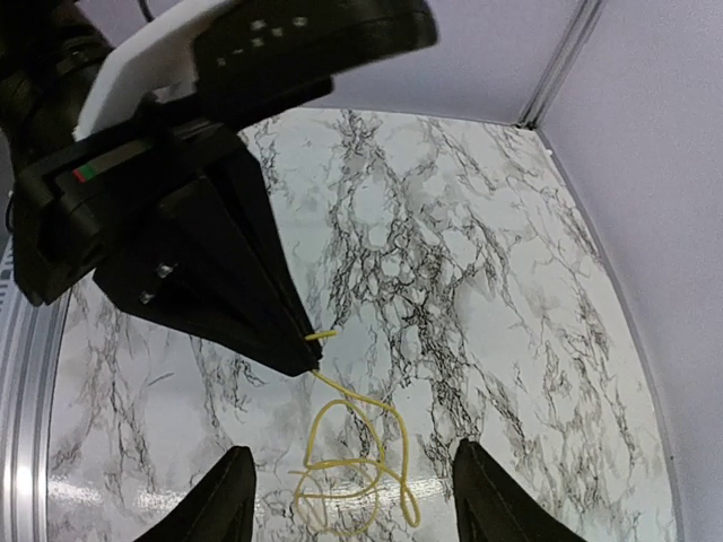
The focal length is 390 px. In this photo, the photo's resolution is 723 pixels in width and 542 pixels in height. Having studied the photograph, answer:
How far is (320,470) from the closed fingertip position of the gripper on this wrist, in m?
0.255

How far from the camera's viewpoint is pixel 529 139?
2.061 feet

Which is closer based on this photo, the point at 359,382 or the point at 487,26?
the point at 359,382

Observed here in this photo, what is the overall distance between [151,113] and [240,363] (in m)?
0.289

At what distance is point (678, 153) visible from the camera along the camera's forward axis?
374mm

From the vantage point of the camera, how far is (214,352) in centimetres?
35.3

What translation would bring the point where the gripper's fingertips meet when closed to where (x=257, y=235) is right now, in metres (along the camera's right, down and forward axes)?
(-0.032, -0.062, 0.032)

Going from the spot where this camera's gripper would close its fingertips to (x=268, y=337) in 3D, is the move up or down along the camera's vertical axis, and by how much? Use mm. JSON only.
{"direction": "up", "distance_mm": 28}

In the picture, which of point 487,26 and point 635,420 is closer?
point 635,420

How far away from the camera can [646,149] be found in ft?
1.407

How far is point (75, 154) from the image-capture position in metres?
0.079

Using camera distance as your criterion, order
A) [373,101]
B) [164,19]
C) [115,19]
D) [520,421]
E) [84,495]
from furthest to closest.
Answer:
1. [373,101]
2. [115,19]
3. [520,421]
4. [84,495]
5. [164,19]

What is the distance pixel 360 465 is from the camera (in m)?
0.320

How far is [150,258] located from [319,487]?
0.913ft

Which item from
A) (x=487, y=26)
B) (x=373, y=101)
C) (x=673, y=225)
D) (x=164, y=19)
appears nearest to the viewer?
(x=164, y=19)

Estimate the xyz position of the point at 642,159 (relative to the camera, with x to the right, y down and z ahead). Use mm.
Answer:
(419, -156, 440)

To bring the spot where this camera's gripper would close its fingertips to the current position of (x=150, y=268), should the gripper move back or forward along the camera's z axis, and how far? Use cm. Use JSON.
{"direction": "forward", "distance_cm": 1.8}

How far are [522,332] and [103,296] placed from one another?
470 millimetres

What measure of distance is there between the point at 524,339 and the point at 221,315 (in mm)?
375

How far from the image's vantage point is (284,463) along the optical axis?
12.22 inches

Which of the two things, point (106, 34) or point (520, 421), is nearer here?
point (520, 421)

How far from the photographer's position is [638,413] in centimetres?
37.9

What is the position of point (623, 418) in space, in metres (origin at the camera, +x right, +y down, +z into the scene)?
(0.332, 0.185, 0.374)

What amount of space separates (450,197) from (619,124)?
0.308 metres

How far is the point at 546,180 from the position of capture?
1.879 ft

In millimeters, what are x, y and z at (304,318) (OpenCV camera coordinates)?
(-17, 18, 139)

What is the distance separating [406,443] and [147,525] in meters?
0.251
